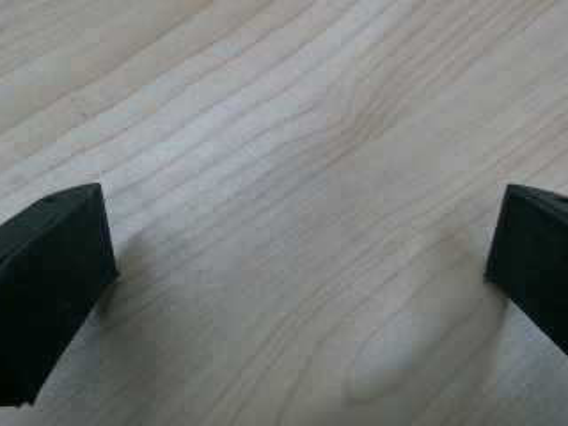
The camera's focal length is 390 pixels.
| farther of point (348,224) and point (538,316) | point (348,224) |
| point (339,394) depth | 8.6 centimeters |
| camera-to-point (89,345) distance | 8.7 centimeters |
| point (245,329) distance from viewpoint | 9.0 centimeters |
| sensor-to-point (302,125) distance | 11.1 centimeters |
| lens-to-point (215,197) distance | 10.2 centimeters |
